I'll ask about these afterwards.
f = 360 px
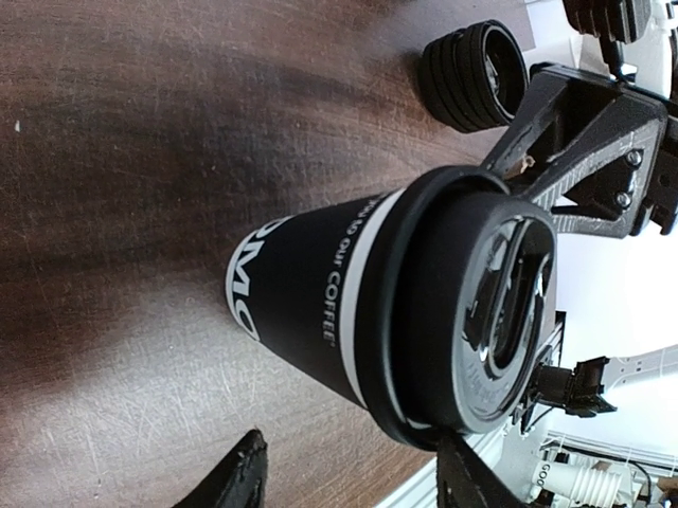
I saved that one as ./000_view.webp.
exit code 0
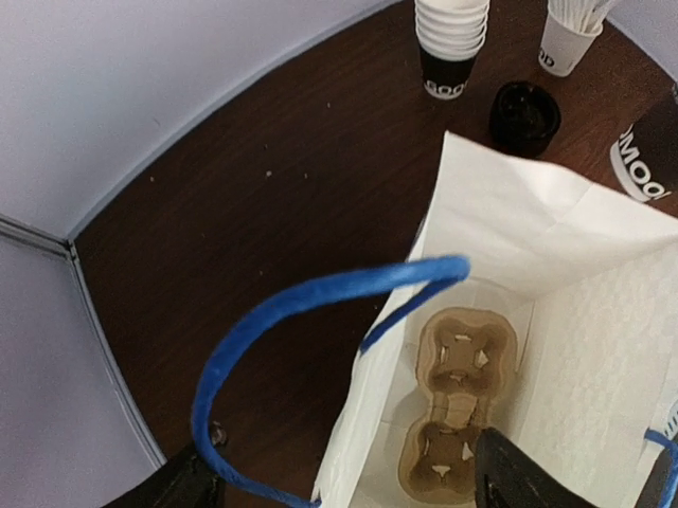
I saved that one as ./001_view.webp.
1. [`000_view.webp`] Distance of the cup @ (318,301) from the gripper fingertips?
44 mm
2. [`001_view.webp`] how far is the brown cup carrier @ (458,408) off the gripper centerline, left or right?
right 113 mm
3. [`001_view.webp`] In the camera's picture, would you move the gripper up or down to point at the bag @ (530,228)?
up
